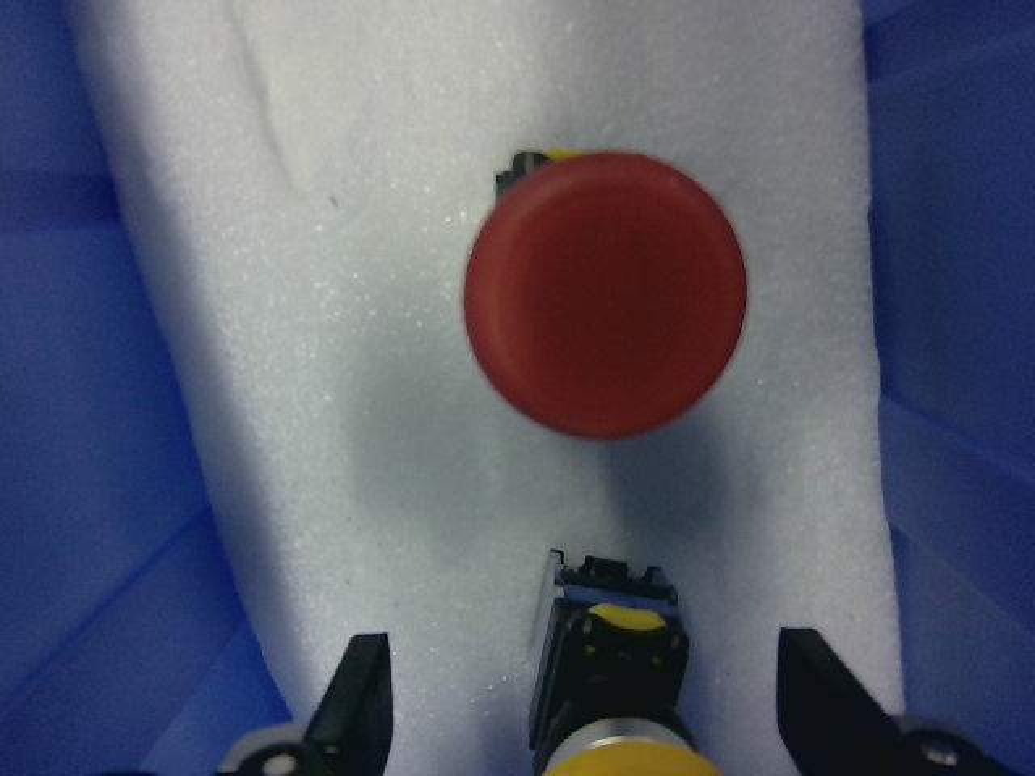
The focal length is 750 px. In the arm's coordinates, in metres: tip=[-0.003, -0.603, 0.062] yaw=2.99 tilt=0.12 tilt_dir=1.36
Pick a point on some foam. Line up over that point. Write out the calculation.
Foam: at (308, 152)
Going straight down, the gripper lands at: (579, 659)
Error right in the image ≈ -0.058 m
Error up in the image ≈ 0.107 m
Image right, in the arm's axes = (cos(yaw), sin(yaw)) = (cos(2.99), sin(2.99)) = (-0.989, 0.151)
Image up, in the arm's axes = (-sin(yaw), cos(yaw)) = (-0.151, -0.989)
Move = error right · image right + error up · image up = -0.058 · (-0.989, 0.151) + 0.107 · (-0.151, -0.989) = (0.041, -0.115) m
Target = tip + move = (-0.003, -0.603) + (0.041, -0.115) = (0.038, -0.718) m
Length of the move = √(0.041² + (-0.115)²) = 0.122 m
Already lined up (within 0.02 m)? 0.122 ≥ 0.02, so no
